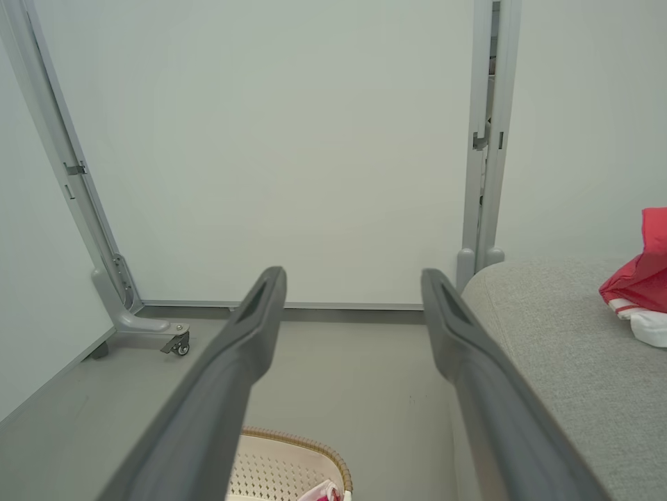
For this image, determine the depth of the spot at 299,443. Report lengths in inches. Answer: 19.2
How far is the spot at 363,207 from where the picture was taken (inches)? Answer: 32.0
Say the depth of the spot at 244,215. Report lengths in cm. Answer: 87.8
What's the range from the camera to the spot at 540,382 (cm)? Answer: 31.3
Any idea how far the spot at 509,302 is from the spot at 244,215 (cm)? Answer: 65.6
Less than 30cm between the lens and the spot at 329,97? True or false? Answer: false
